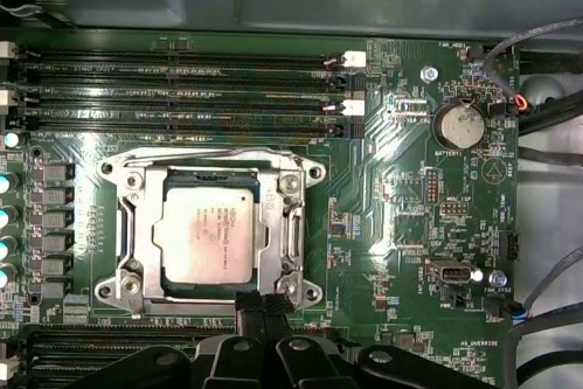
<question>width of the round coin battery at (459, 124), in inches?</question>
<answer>roughly 1 inch</answer>
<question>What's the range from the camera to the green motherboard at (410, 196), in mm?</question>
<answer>roughly 214 millimeters</answer>
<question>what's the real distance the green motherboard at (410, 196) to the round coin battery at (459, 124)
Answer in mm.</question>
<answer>roughly 40 millimeters</answer>
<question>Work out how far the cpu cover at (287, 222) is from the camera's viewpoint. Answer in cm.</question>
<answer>roughly 21 centimeters</answer>
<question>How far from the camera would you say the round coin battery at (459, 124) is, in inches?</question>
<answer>roughly 8 inches</answer>
